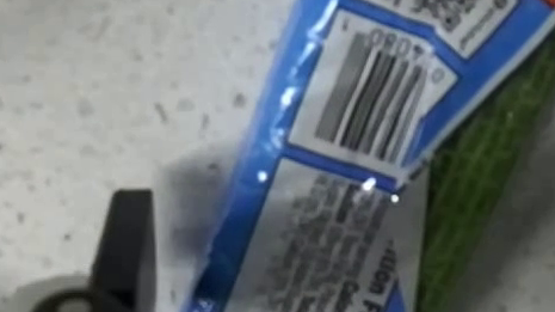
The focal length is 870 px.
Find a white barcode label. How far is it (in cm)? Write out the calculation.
Pixel: (384, 78)
Edge pixels: (352, 163), (399, 31)
Size in the image = sqrt((399 - 352)^2 + (163 - 31)^2) = 140 px
True size ≈ 2.3 cm
Depth = focal length * true size / size in the image = 870 * 2.3 / 140 = 14.3 cm
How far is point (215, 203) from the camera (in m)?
0.167
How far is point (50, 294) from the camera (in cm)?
11.5
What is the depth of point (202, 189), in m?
0.166
